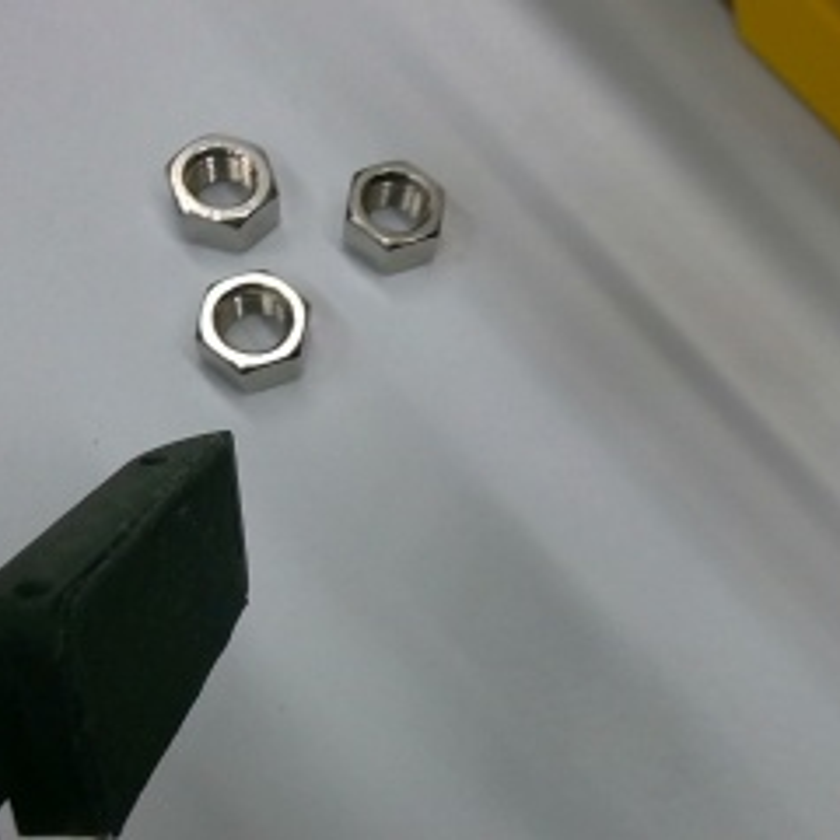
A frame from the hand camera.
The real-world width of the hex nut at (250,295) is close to twenty-one millimetres.
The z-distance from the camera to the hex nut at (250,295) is one hundred fifty-six millimetres.
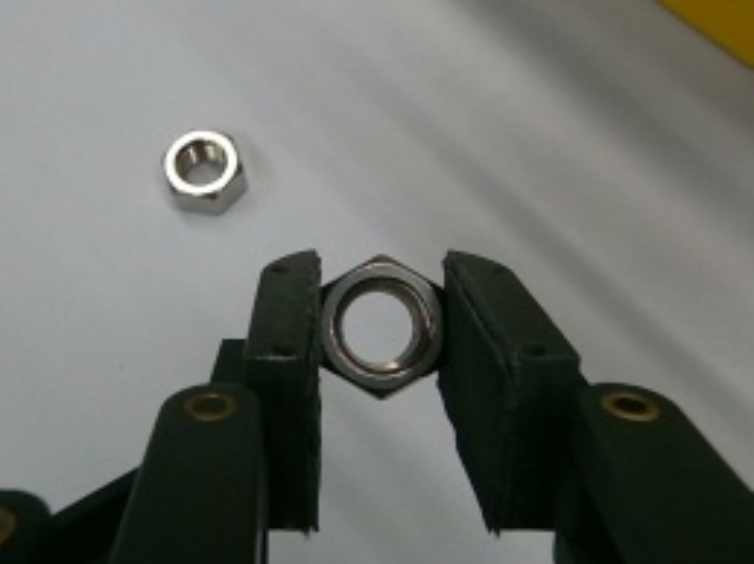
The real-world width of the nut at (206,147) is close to twenty-two millimetres.
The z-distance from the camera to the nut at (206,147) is one hundred eighty-two millimetres.
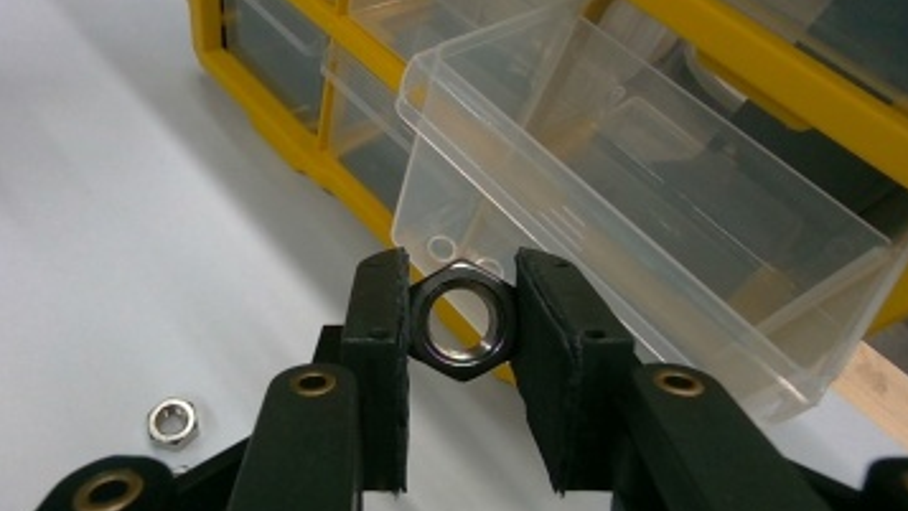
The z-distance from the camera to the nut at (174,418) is two hundred sixty-three millimetres.
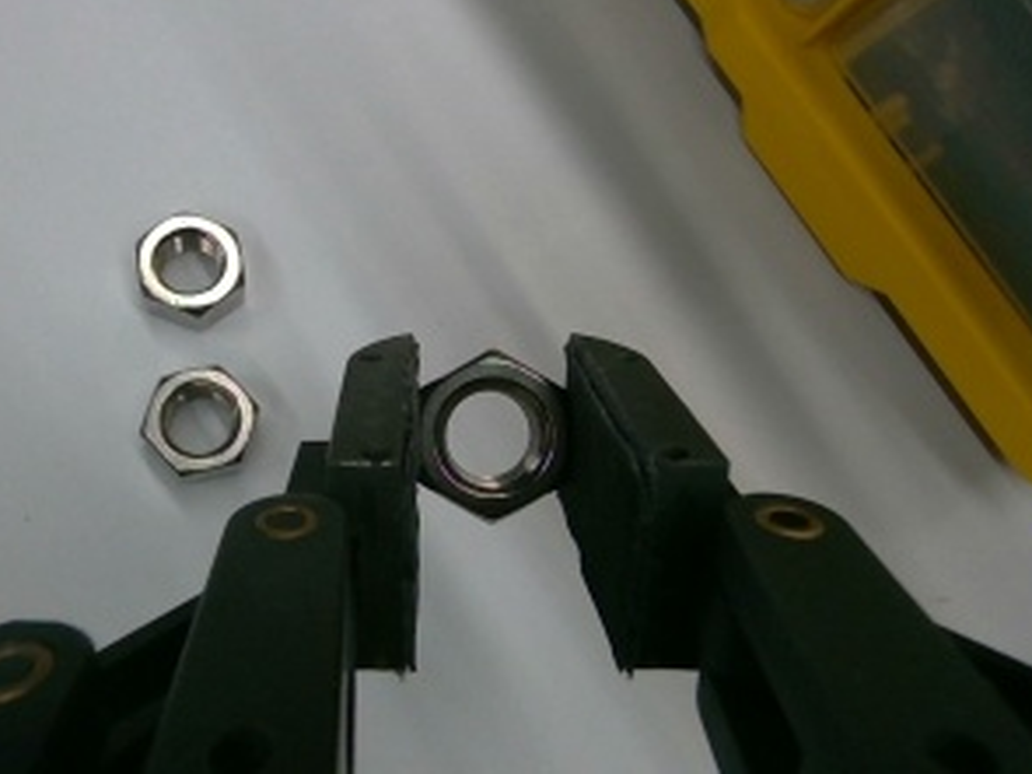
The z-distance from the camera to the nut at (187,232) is one hundred sixty millimetres.
